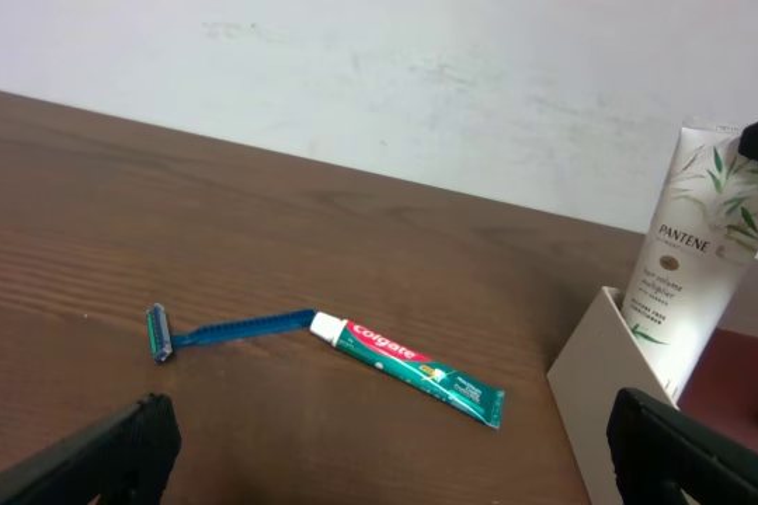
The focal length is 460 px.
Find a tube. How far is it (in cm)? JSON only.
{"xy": [409, 365], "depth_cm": 31.6}
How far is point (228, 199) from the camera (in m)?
0.48
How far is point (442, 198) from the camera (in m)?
0.60
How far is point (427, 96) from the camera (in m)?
0.56
